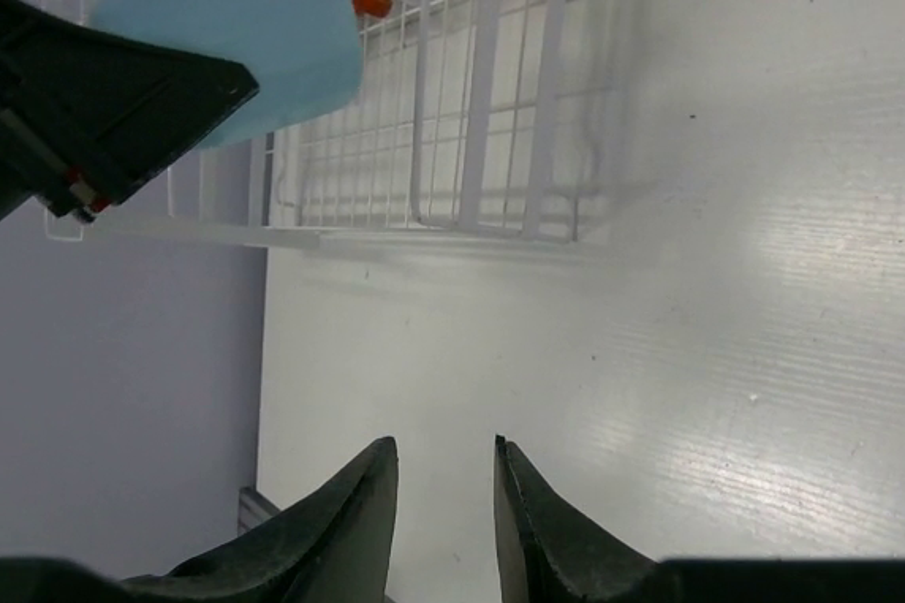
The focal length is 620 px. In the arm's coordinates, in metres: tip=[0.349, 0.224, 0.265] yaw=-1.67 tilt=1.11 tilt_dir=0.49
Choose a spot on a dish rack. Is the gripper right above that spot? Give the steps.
Dish rack: at (492, 119)
Going straight down, the gripper lands at: (825, 401)
Error right in the image ≈ -0.237 m
Error up in the image ≈ 0.207 m
Image right, in the arm's axes = (cos(yaw), sin(yaw)) = (cos(-1.67), sin(-1.67)) = (-0.099, -0.995)
Image up, in the arm's axes = (-sin(yaw), cos(yaw)) = (0.995, -0.099)
Move = error right × image right + error up × image up = -0.237 × (-0.099, -0.995) + 0.207 × (0.995, -0.099) = (0.229, 0.215) m
Goal = tip + move = (0.349, 0.224) + (0.229, 0.215) = (0.578, 0.439) m
Length of the move = √(0.229² + 0.215²) = 0.314 m
Lined up (within 0.02 m)? 0.314 ≥ 0.02, so no
